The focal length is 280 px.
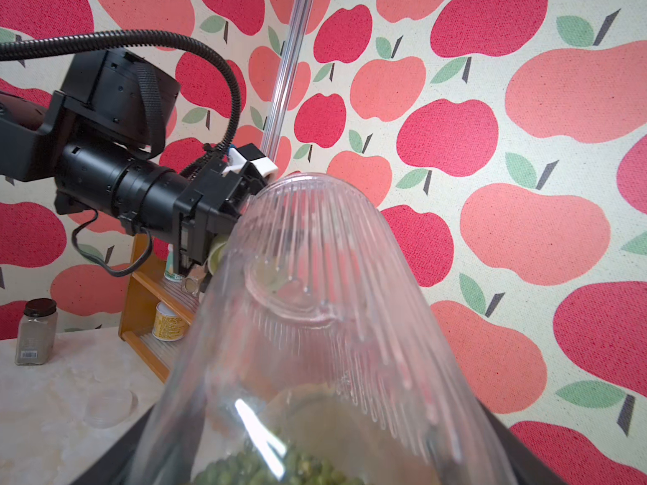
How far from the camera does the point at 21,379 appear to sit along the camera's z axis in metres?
0.481

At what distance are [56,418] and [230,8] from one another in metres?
0.867

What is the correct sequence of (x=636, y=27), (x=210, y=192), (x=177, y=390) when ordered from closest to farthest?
(x=177, y=390) < (x=210, y=192) < (x=636, y=27)

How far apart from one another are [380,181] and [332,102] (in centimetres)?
26.6

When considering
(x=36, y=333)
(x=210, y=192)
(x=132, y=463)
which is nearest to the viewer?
(x=132, y=463)

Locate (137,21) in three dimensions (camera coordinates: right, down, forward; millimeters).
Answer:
(-394, -435, 557)

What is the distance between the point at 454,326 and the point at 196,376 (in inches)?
20.49

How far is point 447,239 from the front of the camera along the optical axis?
1.737 ft

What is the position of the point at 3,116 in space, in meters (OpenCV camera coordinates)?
(-0.204, -0.075, 0.167)

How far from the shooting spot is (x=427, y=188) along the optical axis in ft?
1.845

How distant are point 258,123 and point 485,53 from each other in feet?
1.936

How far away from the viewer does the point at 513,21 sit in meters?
0.486

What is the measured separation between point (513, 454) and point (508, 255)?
47.7 centimetres

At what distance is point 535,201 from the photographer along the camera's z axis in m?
0.452

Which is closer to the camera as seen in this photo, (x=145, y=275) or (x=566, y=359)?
(x=566, y=359)

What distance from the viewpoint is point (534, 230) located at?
0.450 meters

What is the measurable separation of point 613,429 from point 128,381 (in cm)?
77.4

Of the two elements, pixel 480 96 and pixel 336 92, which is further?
pixel 336 92

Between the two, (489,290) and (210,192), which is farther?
(489,290)

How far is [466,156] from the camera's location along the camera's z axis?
1.707ft

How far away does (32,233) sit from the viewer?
54.9cm

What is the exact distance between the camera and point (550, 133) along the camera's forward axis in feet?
1.459

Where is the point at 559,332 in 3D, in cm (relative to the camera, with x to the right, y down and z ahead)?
(34.1, 12.1, 42.5)
